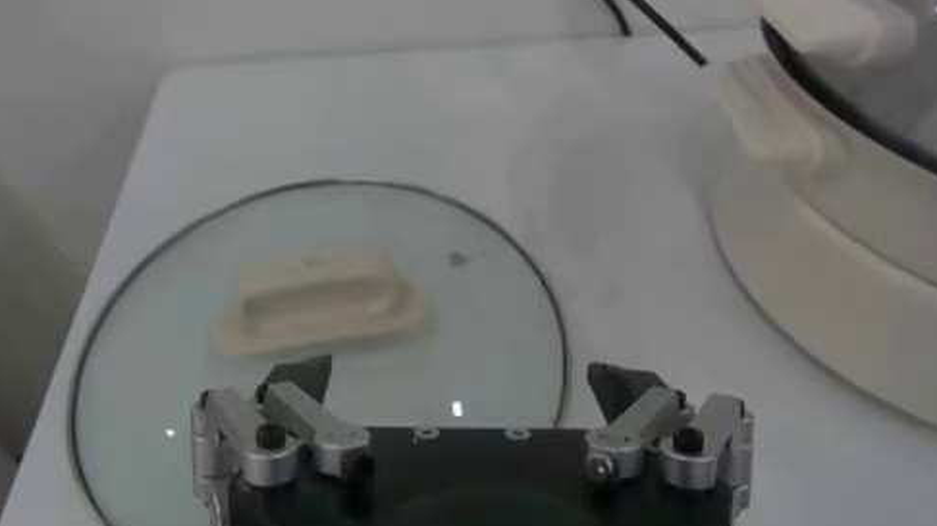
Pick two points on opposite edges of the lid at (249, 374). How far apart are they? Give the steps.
Actual size ~ 27.7 cm
Edge pixels: (71, 452), (526, 256)
Size in the image = sqrt((526 - 71)**2 + (452 - 256)**2) = 495 px
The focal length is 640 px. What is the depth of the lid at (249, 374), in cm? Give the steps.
Distance = focal length * actual size / size in the image = 640 * 27.7 / 495 = 35.8 cm
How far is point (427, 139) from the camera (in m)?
0.511
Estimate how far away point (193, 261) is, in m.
0.408
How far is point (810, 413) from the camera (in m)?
0.337
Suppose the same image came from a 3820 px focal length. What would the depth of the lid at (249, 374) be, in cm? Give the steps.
Distance = focal length * actual size / size in the image = 3820 * 27.7 / 495 = 213.8 cm
